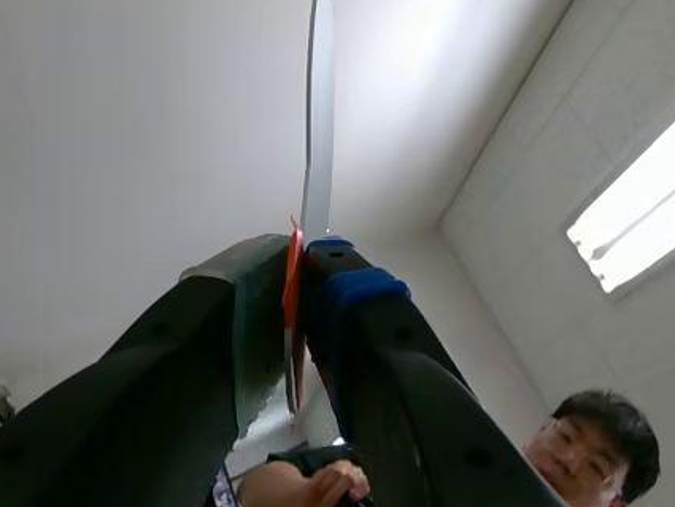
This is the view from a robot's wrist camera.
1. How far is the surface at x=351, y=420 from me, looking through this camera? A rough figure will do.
roughly 0.1 meters
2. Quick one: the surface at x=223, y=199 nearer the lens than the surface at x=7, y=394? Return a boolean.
true
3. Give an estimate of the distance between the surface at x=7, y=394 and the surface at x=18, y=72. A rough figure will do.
roughly 1.4 meters
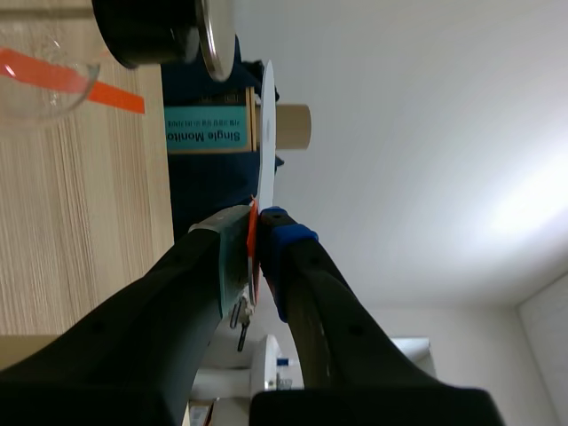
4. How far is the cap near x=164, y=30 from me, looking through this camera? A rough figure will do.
roughly 0.1 meters
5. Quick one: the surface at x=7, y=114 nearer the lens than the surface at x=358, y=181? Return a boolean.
true
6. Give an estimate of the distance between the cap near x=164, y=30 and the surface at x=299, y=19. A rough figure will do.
roughly 0.9 meters
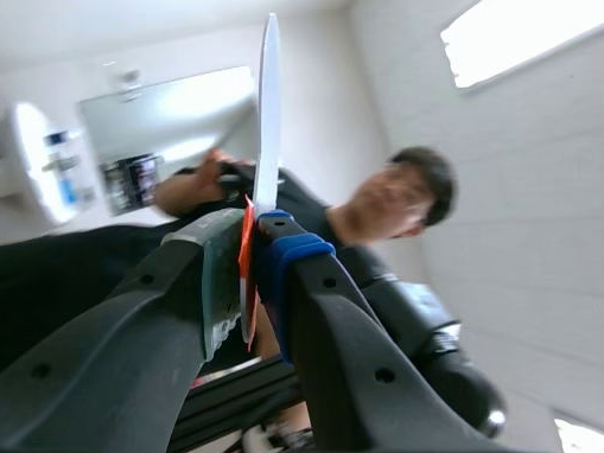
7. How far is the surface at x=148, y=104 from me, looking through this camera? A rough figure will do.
roughly 2.5 meters
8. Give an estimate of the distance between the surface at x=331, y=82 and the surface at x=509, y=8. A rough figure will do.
roughly 1.2 meters
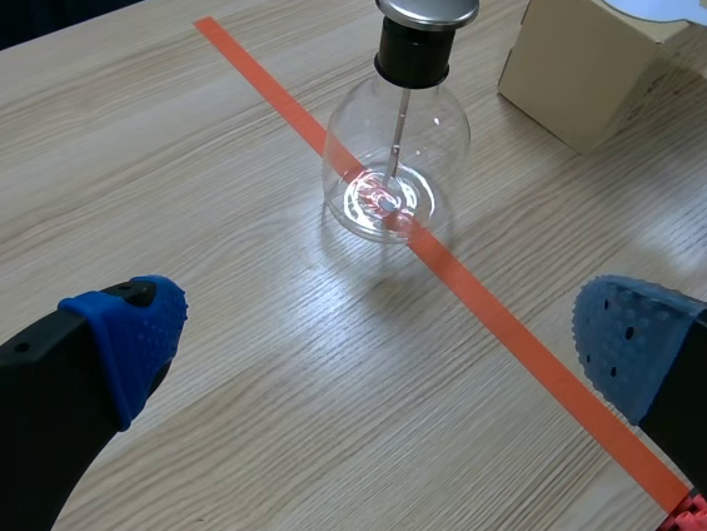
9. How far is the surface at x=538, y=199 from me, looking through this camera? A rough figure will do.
roughly 0.4 meters
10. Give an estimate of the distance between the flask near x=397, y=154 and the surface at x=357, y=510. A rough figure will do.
roughly 0.2 meters
